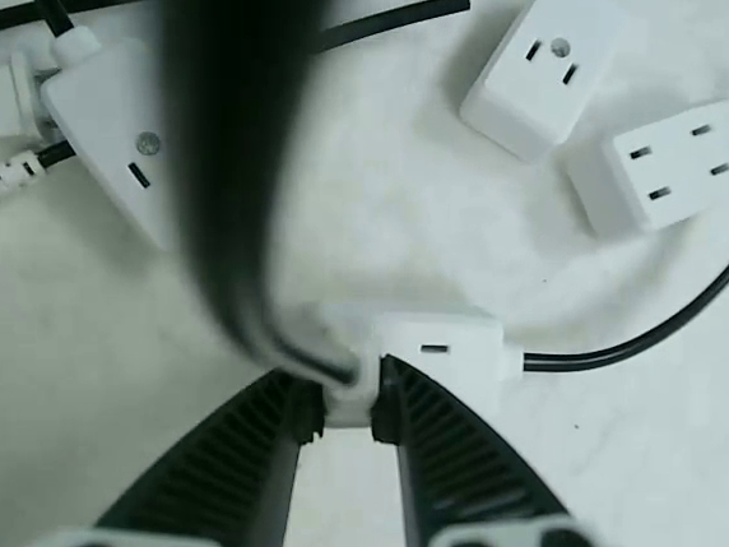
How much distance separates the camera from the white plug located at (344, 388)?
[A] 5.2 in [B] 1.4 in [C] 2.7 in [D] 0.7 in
[A]
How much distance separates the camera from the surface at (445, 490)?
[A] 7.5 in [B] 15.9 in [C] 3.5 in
[C]
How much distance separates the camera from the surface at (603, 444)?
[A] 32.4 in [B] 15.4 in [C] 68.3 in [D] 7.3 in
[D]
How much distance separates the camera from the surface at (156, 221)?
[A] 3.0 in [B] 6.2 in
[B]
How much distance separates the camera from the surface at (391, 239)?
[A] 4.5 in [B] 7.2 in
[B]
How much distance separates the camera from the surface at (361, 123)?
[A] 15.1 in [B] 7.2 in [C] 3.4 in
[B]
